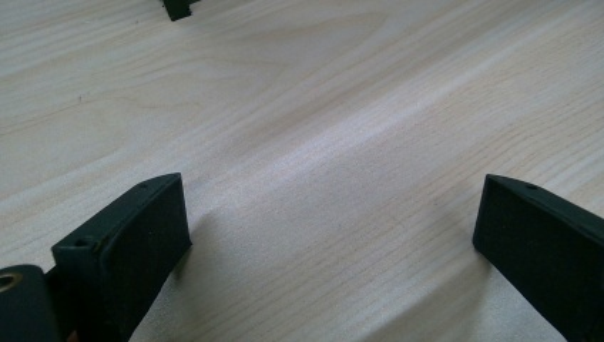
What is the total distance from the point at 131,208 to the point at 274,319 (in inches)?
2.03

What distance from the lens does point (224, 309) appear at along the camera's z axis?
92 mm

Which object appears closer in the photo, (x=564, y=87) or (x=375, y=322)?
(x=375, y=322)

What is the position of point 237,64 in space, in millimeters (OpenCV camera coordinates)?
(-28, -46, 133)

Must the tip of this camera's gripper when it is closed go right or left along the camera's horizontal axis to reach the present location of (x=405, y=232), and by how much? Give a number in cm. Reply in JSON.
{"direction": "right", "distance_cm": 2.4}

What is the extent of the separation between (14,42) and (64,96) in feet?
0.145

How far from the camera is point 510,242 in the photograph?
7.7 centimetres

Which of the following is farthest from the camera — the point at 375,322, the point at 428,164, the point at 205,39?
the point at 205,39

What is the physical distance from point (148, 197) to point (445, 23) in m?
0.148

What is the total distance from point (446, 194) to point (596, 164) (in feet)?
0.191

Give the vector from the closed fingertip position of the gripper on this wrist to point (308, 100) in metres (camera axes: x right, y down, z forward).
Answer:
(-0.007, -0.036, 0.012)

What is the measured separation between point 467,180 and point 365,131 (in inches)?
1.59

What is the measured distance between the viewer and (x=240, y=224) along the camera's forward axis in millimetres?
103

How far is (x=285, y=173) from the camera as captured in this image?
0.364ft

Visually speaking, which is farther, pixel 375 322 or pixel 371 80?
pixel 371 80

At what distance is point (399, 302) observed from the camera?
0.092m

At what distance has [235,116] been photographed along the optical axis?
0.122m

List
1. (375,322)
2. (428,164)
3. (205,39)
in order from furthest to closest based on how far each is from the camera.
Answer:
(205,39)
(428,164)
(375,322)

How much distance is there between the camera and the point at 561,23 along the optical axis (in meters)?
0.145

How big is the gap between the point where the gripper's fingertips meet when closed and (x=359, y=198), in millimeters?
12

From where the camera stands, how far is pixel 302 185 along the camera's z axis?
109 millimetres

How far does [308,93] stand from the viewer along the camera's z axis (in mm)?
127

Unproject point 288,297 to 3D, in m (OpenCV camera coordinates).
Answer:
(-0.004, 0.038, 0.093)

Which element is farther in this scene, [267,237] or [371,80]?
[371,80]

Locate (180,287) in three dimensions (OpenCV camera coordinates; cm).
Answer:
(-3.7, 3.6, 9.4)

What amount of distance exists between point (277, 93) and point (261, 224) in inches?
2.17

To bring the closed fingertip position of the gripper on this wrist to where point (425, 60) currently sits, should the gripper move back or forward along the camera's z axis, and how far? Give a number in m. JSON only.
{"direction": "forward", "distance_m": 0.021}
